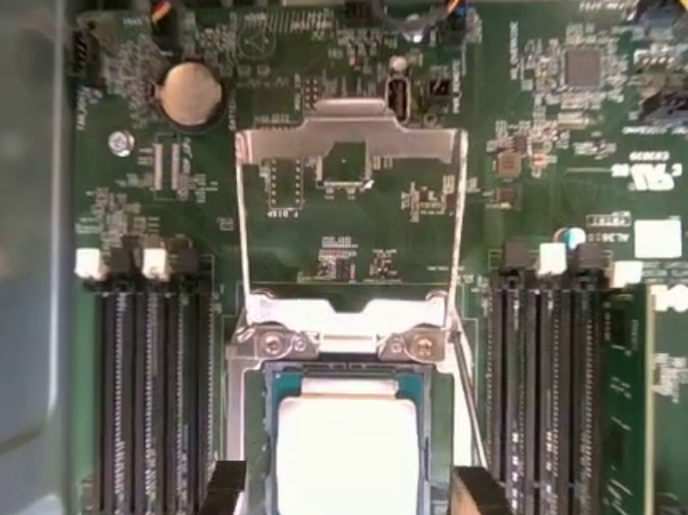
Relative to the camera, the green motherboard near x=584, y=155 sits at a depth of 20.1 cm.
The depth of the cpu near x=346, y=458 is 18.8 cm.
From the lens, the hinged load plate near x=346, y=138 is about 19.9 cm away.
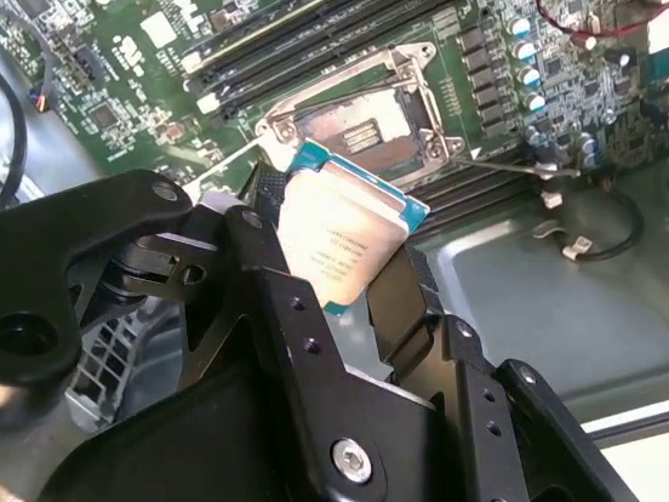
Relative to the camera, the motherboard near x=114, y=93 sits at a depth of 24.7 cm.
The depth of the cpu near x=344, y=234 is 14.7 cm.
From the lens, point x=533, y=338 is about 24.0 cm away.
